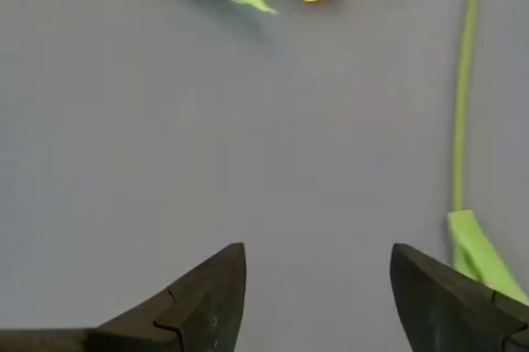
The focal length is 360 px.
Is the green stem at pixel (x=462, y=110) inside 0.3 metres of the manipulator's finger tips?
yes
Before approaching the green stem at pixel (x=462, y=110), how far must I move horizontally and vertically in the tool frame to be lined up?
right by 0.095 metres, up by 0.031 metres
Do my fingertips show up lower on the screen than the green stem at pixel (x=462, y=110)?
yes
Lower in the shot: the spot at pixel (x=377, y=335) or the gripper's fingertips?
the spot at pixel (x=377, y=335)
